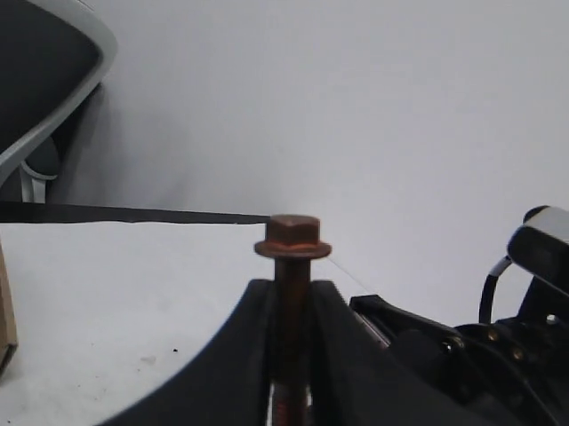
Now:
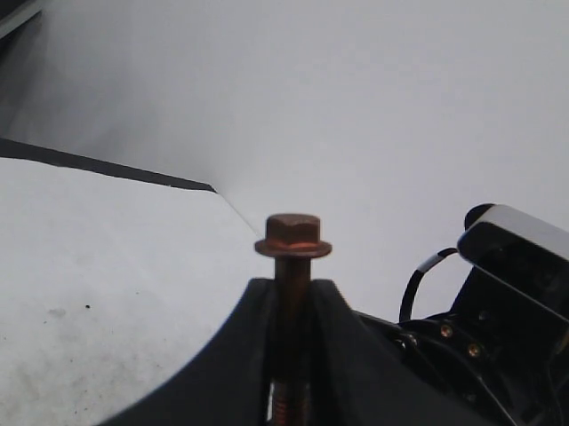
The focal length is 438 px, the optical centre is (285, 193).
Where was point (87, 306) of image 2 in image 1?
[175, 350]
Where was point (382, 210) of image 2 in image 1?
[451, 215]
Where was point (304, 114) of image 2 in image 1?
[353, 131]
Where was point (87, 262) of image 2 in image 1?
[169, 308]
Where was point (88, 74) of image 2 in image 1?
[149, 132]
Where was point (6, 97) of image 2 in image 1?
[82, 166]
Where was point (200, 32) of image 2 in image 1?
[242, 74]
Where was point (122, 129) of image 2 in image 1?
[185, 177]
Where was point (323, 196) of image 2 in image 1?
[386, 210]
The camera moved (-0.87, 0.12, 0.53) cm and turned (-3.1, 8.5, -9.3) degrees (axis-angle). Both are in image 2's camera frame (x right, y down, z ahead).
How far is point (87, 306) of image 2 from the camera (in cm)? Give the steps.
Match in image 1: (175, 350)
Lens distortion: small
Without the rotation = (175, 350) rotated by (3.1, -8.5, 9.3) degrees = (82, 306)
Shift in x = 82 - 87 = -5 px, too small to triangulate
Estimated depth ≈ 40.5 cm
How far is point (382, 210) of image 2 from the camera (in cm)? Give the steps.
Match in image 1: (451, 215)
Lens distortion: small
Without the rotation = (451, 215) rotated by (3.1, -8.5, 9.3) degrees = (377, 211)
Shift in x = 377 - 382 = -5 px, too small to triangulate
Estimated depth ≈ 73.7 cm
